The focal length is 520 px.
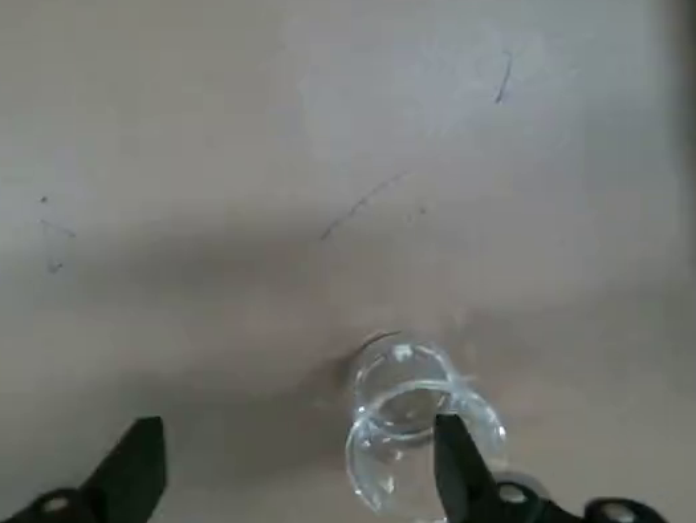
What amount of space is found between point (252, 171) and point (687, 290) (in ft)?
0.607

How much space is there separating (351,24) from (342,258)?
0.092 metres

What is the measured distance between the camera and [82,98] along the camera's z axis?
200 millimetres

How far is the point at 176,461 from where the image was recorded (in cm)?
22.8

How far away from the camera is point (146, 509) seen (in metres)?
0.128

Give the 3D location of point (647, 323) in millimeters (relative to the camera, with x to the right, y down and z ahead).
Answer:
(125, 26, 218)

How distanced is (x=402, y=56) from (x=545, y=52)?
0.056 metres

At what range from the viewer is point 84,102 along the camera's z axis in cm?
20.1

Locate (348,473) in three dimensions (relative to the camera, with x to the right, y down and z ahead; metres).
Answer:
(0.000, 0.093, 0.229)

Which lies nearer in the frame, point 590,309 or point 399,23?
point 399,23

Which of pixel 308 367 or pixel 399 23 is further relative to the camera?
pixel 308 367

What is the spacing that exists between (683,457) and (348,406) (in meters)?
0.147

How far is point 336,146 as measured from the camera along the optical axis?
0.671ft

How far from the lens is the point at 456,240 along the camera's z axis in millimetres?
211

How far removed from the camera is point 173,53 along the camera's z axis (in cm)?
19.8

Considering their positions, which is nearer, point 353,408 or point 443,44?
point 443,44

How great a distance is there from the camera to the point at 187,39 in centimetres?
19.7

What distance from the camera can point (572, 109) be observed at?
7.97 inches

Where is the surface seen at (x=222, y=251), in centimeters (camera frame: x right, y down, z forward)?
(-5.2, -0.4, 21.1)

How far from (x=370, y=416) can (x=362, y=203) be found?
8.7 cm

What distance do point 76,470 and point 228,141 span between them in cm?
16.2
